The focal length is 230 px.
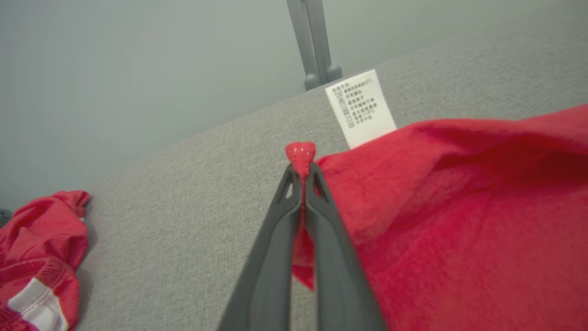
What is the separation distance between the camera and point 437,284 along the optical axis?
12.3 centimetres

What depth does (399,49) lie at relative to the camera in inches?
24.44

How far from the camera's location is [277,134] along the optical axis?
25.3 cm

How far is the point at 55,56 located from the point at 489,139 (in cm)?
69.6

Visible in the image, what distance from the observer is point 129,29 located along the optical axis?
43.9 cm

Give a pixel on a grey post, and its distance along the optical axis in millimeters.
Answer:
(317, 42), 557 millimeters

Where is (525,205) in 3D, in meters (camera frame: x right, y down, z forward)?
(0.147, 0.030, 0.136)

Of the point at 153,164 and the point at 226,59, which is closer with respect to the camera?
the point at 153,164

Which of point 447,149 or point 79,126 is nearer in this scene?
point 447,149

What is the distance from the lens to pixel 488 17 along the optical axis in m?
0.620

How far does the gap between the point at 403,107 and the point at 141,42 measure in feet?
1.726

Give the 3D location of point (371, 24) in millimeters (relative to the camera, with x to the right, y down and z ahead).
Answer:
(197, -340, 558)

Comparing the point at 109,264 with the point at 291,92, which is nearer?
the point at 109,264

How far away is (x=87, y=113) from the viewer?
52.2 cm

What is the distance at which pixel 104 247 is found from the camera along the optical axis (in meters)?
0.212

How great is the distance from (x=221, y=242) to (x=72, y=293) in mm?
128

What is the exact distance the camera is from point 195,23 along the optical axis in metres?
0.464

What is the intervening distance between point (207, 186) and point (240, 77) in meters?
0.413
